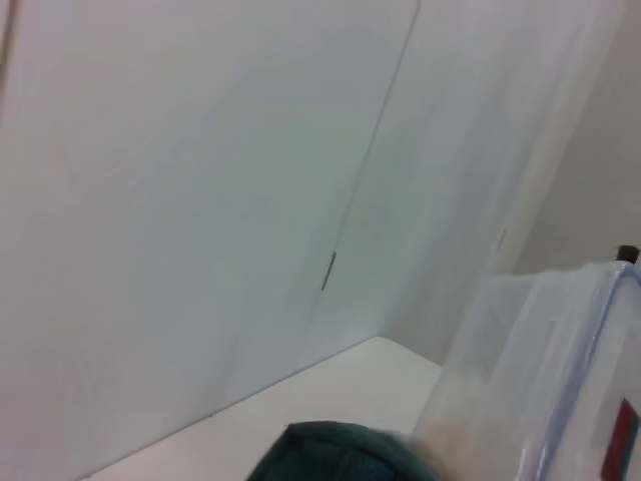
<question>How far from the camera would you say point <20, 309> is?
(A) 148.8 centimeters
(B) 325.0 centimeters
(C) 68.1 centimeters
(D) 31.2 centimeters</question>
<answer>D</answer>
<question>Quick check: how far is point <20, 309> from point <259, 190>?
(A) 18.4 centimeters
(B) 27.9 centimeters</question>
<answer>A</answer>
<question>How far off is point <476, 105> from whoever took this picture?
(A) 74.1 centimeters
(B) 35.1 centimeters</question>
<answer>A</answer>
